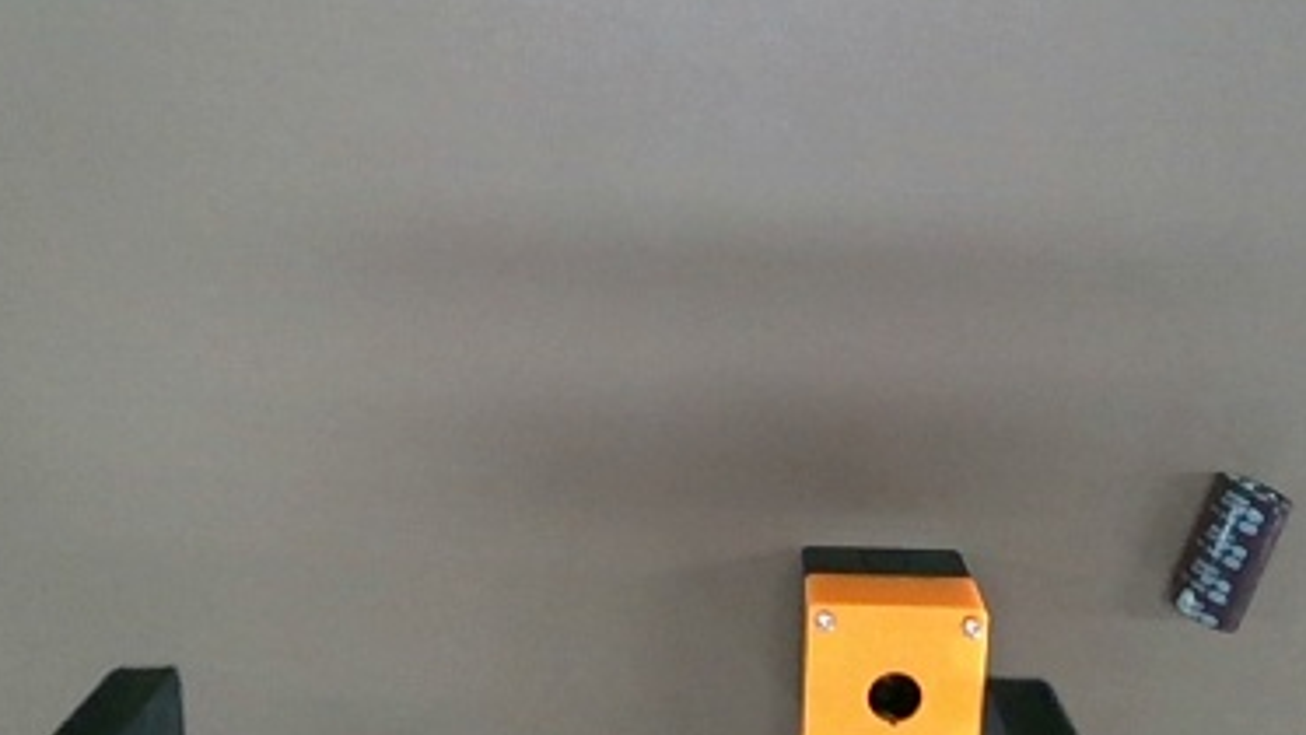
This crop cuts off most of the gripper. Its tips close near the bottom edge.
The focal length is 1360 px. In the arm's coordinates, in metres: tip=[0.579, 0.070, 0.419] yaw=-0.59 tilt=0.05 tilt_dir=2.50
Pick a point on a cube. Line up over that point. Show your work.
Cube: at (894, 677)
Spot straight below the gripper: (699, 245)
Gap right in the image ≈ 0.081 m
Gap up in the image ≈ -0.180 m
Image right, in the arm's axes = (cos(yaw), sin(yaw)) = (cos(-0.59), sin(-0.59)) = (0.831, -0.556)
Image up, in the arm's axes = (-sin(yaw), cos(yaw)) = (0.556, 0.831)
Move = gap right × image right + gap up × image up = 0.081 × (0.831, -0.556) + (-0.180) × (0.556, 0.831) = (-0.033, -0.195) m
Goal = tip + move = (0.579, 0.070) + (-0.033, -0.195) = (0.546, -0.125) m
Length of the move = √((-0.033)² + (-0.195)²) = 0.198 m
Lined up before moving (within 0.02 m)? 0.198 ≥ 0.02, so no
